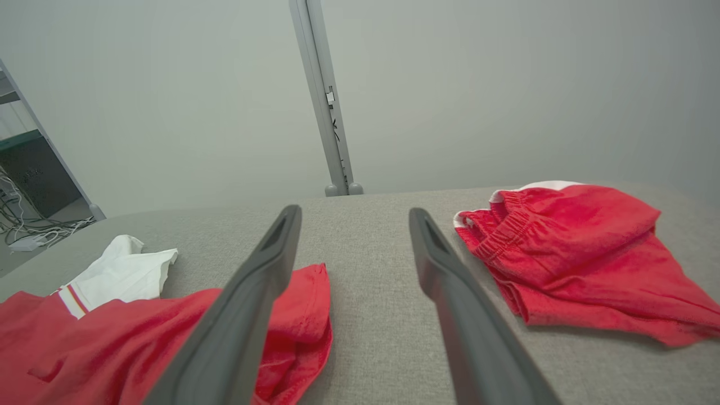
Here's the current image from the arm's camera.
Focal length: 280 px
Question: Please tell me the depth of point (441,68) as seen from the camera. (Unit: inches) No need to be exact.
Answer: It's about 23 in away.

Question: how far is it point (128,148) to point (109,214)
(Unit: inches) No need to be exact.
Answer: Around 15 in.

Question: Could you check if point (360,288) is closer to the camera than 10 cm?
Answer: Nope.

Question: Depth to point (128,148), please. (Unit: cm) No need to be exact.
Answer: Estimated at 87 cm.

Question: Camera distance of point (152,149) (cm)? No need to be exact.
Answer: Looks like 85 cm.

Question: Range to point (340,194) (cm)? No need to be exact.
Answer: Looks like 80 cm.

